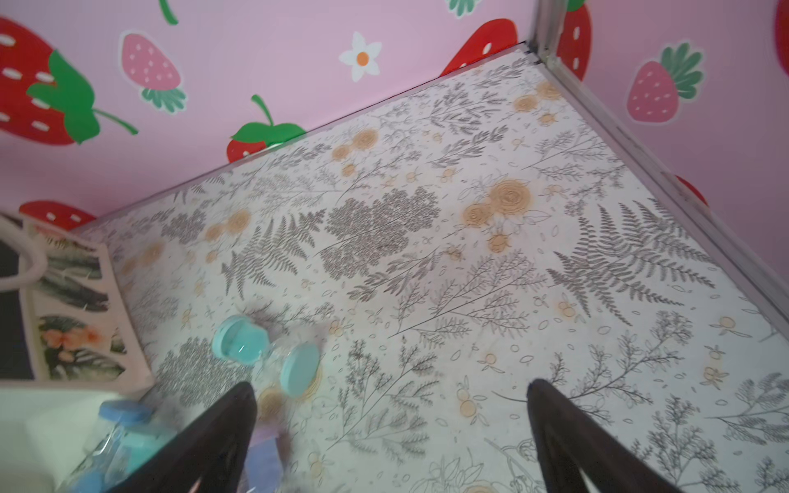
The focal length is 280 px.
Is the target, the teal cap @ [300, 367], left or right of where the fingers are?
Left.
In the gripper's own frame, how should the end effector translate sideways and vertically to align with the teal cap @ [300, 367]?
Left: 83 mm, down: 121 mm.
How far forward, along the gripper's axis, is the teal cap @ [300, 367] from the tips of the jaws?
115 mm.
